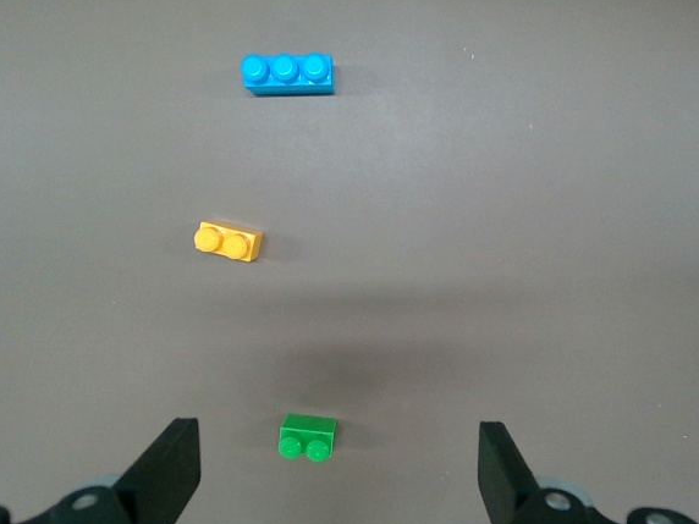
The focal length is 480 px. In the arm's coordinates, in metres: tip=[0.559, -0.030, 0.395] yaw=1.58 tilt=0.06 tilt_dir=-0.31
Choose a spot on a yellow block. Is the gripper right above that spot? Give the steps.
Yellow block: at (225, 240)
Where the gripper would land: (369, 255)
Gap right in the image ≈ -0.155 m
Gap up in the image ≈ 0.025 m
Image right, in the arm's axes = (cos(yaw), sin(yaw)) = (cos(1.58), sin(1.58)) = (-0.009, 1.000)
Image up, in the arm's axes = (-sin(yaw), cos(yaw)) = (-1.000, -0.009)
Move = gap right × image right + gap up × image up = -0.155 × (-0.009, 1.000) + 0.025 × (-1.000, -0.009) = (-0.024, -0.155) m
Target = tip + move = (0.559, -0.030) + (-0.024, -0.155) = (0.535, -0.185) m
Length of the move = √((-0.024)² + (-0.155)²) = 0.157 m
Lined up (within 0.02 m)? 0.157 ≥ 0.02, so no
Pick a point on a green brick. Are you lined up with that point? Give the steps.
Green brick: at (307, 435)
Where the gripper would land: (369, 255)
Gap right in the image ≈ -0.074 m
Gap up in the image ≈ -0.203 m
Image right, in the arm's axes = (cos(yaw), sin(yaw)) = (cos(1.58), sin(1.58)) = (-0.009, 1.000)
Image up, in the arm's axes = (-sin(yaw), cos(yaw)) = (-1.000, -0.009)
Move = gap right × image right + gap up × image up = -0.074 × (-0.009, 1.000) + (-0.203) × (-1.000, -0.009) = (0.204, -0.072) m
Target = tip + move = (0.559, -0.030) + (0.204, -0.072) = (0.763, -0.102) m
Length of the move = √(0.204² + (-0.072)²) = 0.216 m
Lined up (within 0.02 m)? 0.216 ≥ 0.02, so no
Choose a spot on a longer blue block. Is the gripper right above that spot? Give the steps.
Longer blue block: at (285, 75)
Where the gripper would land: (369, 255)
Gap right in the image ≈ -0.083 m
Gap up in the image ≈ 0.197 m
Image right, in the arm's axes = (cos(yaw), sin(yaw)) = (cos(1.58), sin(1.58)) = (-0.009, 1.000)
Image up, in the arm's axes = (-sin(yaw), cos(yaw)) = (-1.000, -0.009)
Move = gap right × image right + gap up × image up = -0.083 × (-0.009, 1.000) + 0.197 × (-1.000, -0.009) = (-0.196, -0.085) m
Target = tip + move = (0.559, -0.030) + (-0.196, -0.085) = (0.363, -0.115) m
Length of the move = √((-0.196)² + (-0.085)²) = 0.214 m
Lined up (within 0.02 m)? 0.214 ≥ 0.02, so no
